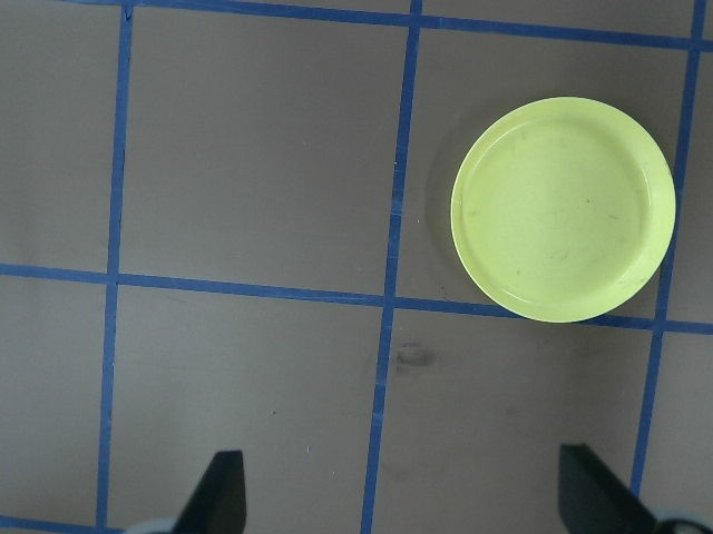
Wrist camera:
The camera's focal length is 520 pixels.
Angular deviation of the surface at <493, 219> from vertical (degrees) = 89
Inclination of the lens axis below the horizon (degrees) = 84
